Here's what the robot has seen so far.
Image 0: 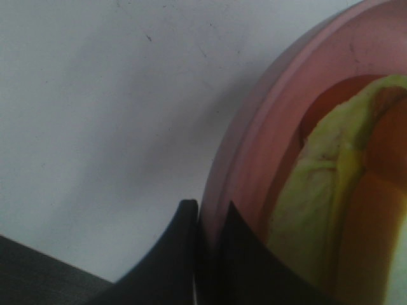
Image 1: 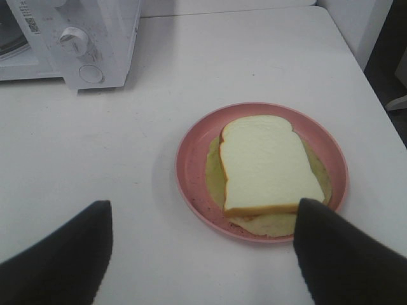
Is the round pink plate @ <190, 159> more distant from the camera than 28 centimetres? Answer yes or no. Yes
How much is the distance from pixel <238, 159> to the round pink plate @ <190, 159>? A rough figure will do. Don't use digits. Eight centimetres
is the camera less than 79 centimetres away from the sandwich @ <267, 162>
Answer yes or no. Yes
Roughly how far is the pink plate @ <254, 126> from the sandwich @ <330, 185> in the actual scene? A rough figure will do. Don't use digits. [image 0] Five centimetres
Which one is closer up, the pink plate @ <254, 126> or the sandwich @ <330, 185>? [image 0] The pink plate
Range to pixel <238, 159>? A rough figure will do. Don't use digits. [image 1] Thirty-eight centimetres
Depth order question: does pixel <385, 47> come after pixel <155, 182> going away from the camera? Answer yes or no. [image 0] No
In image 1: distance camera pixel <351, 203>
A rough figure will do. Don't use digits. Thirty-nine centimetres
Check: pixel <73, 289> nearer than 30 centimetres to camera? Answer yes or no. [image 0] Yes
